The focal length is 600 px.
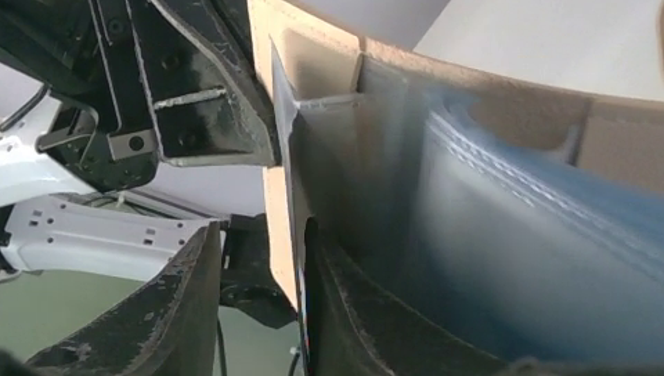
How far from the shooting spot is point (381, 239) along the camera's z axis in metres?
0.132

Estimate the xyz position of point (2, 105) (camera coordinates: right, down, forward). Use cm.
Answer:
(-45.4, -11.3, 77.1)

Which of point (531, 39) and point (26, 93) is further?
point (26, 93)

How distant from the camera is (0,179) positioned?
40.0cm

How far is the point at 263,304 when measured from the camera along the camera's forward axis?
51.7 centimetres

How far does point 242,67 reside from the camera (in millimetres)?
177

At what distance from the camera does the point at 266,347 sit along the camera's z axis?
0.713 m

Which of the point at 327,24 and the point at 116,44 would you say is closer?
the point at 327,24

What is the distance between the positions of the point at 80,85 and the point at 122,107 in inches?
3.63

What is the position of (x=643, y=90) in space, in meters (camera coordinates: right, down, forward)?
(0.194, -0.062, 0.393)

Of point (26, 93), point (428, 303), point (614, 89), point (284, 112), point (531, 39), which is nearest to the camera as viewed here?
point (428, 303)

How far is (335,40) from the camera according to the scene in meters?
0.127

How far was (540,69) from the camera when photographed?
0.485m

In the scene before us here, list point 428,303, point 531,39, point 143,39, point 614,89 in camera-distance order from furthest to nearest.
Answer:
point 531,39 → point 614,89 → point 143,39 → point 428,303

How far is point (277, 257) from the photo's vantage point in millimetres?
198

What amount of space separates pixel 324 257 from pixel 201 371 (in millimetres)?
33

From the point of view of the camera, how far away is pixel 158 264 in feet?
1.650

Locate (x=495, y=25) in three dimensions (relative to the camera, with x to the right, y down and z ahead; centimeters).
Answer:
(14.8, -14.9, 56.1)

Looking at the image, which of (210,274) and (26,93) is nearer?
(210,274)

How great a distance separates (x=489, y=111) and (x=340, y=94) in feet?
0.112

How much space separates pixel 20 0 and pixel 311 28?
21.1 cm

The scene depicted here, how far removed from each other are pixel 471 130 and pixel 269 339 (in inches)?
25.55

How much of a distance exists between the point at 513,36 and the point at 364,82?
45.0 centimetres
